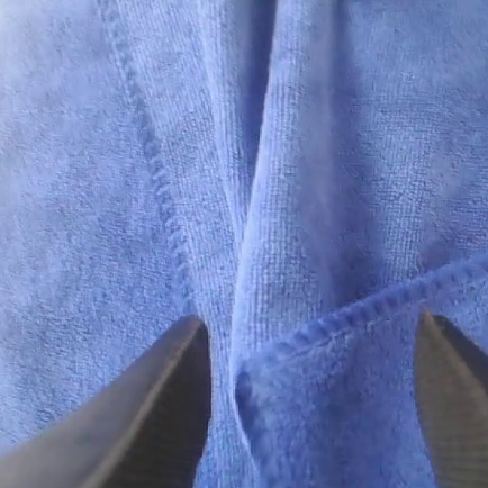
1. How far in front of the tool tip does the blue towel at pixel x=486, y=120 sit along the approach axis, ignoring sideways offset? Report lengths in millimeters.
63 millimeters
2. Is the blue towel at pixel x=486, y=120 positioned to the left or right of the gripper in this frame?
right
